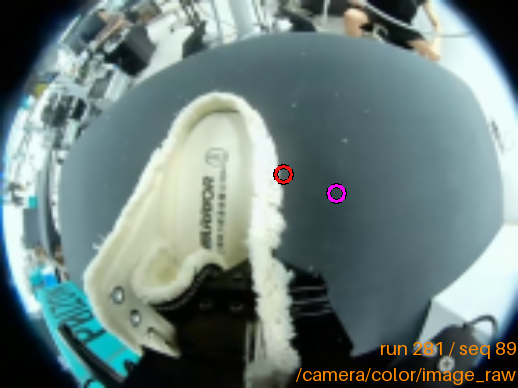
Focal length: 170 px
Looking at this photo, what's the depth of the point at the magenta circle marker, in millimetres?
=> Measured from the camera, the point at the magenta circle marker is 125 mm away.
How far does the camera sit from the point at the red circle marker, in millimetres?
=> The point at the red circle marker appears at a camera distance of 129 mm.
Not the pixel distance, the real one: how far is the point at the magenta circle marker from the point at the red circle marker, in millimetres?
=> Going straight from the point at the magenta circle marker to the point at the red circle marker covers 44 mm.
